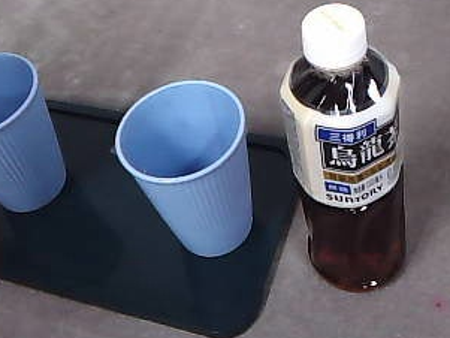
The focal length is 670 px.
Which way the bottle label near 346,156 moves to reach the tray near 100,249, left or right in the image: left.
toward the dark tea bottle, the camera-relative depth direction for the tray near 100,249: closer
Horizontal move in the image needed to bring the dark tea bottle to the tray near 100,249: left.
